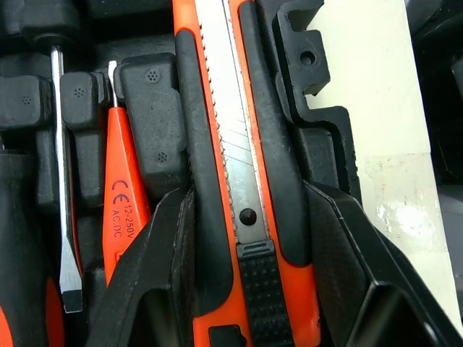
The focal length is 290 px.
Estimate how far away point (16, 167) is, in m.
0.094
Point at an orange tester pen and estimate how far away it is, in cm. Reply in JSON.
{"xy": [124, 196], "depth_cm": 9.5}
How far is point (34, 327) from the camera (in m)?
0.085
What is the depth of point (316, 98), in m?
0.136
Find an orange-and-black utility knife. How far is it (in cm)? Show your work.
Pixel: (239, 181)
Endpoints: (192, 176), (298, 169)
Apparent span = √((298 − 192)² + (176 − 169)²) = 106 px
Real span ≈ 3.5 cm
Depth = focal length × real span / apparent span = 290 × 3.5 / 106 = 9.6 cm
